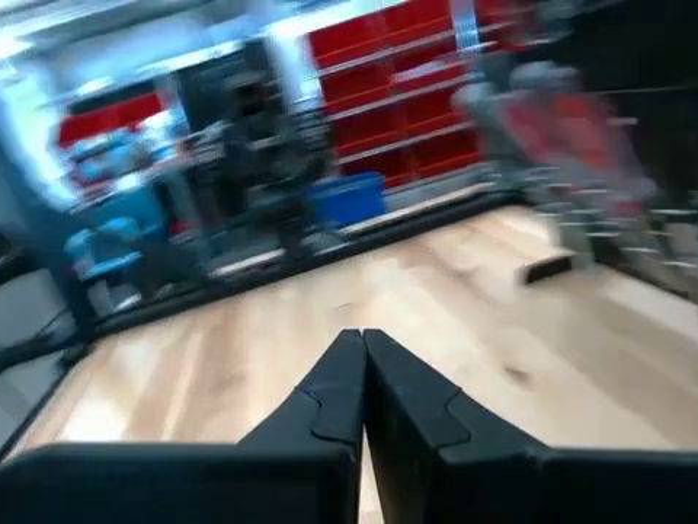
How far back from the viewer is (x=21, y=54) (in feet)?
9.875

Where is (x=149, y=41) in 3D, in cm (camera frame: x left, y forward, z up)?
(135.7, 307.9, 149.2)

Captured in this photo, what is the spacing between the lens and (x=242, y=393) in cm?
46.4

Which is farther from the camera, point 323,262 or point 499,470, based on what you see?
point 323,262

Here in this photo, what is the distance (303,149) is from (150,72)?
10.115ft

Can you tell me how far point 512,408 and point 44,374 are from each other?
66.7 centimetres

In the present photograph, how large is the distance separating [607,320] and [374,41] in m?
3.543

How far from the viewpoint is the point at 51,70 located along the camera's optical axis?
306.0cm

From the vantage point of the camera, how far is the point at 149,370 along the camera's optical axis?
56.8 cm

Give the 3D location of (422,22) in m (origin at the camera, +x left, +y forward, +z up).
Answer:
(-0.538, 3.523, 1.776)

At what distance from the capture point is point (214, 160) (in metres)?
0.566

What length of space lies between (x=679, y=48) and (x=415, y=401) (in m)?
0.239

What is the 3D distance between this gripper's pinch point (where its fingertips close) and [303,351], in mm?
415

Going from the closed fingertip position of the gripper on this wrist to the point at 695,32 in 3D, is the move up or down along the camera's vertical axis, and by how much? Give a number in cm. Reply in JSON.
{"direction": "up", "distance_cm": 11.9}

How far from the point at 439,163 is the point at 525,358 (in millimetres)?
3536

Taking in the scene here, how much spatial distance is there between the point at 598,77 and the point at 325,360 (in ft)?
0.868

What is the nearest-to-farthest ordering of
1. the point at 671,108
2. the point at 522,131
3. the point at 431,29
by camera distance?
1. the point at 671,108
2. the point at 522,131
3. the point at 431,29

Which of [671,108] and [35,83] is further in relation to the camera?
[35,83]

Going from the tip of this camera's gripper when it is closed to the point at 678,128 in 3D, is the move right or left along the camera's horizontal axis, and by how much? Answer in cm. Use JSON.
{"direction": "right", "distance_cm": 17.5}

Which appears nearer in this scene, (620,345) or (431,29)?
(620,345)

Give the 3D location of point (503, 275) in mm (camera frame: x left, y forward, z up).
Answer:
(-177, 554, -16)

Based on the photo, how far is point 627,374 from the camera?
0.352m

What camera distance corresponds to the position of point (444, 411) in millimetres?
68

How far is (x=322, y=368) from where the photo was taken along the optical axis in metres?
0.082

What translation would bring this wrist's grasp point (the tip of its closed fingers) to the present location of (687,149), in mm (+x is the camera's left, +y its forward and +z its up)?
(-182, 160, 81)

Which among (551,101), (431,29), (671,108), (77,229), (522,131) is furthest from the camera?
(431,29)

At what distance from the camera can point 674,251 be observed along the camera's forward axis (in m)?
0.339
